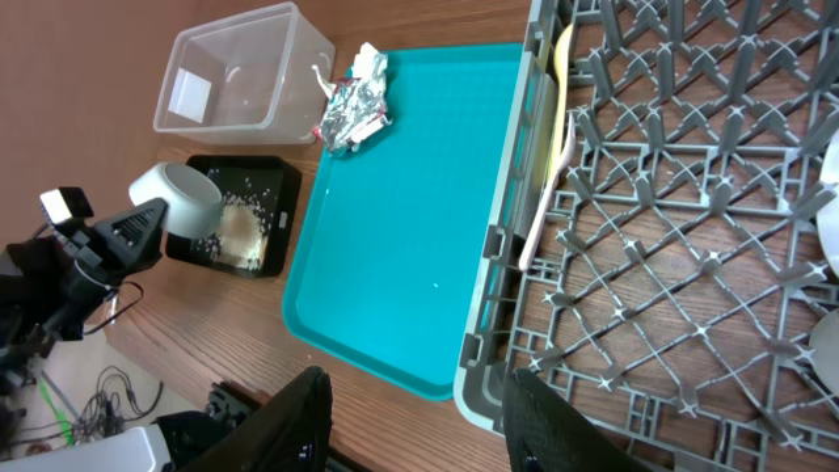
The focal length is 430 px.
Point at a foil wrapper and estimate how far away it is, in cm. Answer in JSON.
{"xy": [354, 119], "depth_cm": 55.8}
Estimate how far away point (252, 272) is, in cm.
65.8
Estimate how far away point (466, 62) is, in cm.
53.1
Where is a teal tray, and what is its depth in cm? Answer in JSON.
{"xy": [376, 299], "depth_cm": 53.8}
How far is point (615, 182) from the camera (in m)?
0.408
